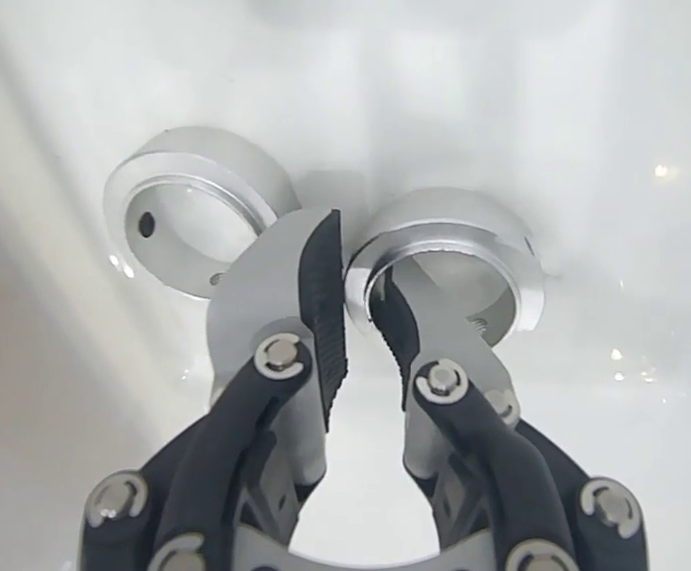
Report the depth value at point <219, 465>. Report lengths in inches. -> approx. 3.1 inches
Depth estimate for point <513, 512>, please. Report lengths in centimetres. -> approx. 7.2 centimetres
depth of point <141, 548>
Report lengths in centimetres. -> approx. 7.2 centimetres
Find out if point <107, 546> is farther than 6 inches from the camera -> no
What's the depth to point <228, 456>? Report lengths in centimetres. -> approx. 8.0 centimetres
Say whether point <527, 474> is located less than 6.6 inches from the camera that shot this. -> yes
